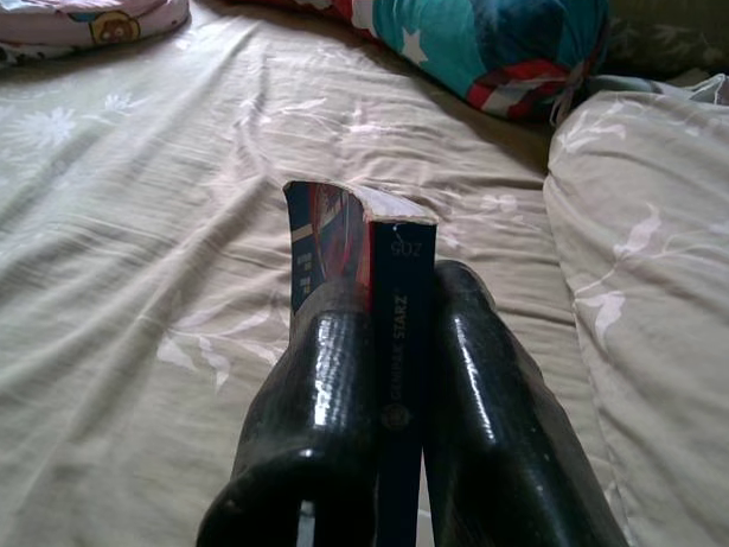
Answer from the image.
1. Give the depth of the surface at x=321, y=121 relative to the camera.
about 0.640 m
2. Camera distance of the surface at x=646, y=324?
about 0.336 m
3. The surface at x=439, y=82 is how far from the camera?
about 0.732 m
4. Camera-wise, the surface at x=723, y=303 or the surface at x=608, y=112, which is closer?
the surface at x=723, y=303
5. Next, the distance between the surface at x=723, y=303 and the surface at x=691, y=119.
about 0.273 m
